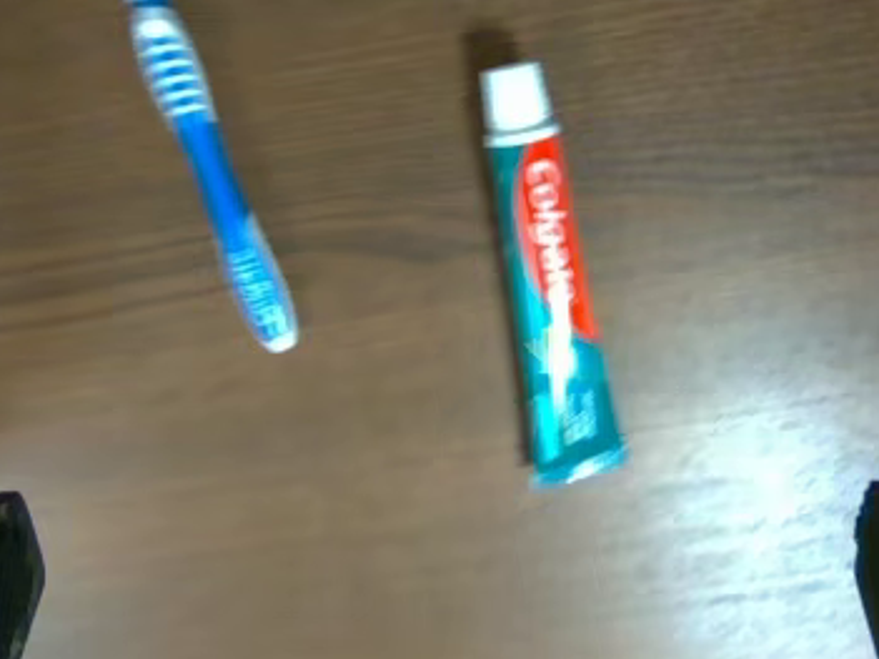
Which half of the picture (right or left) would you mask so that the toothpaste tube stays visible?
Left.

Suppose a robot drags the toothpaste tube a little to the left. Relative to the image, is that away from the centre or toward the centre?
Toward the centre.

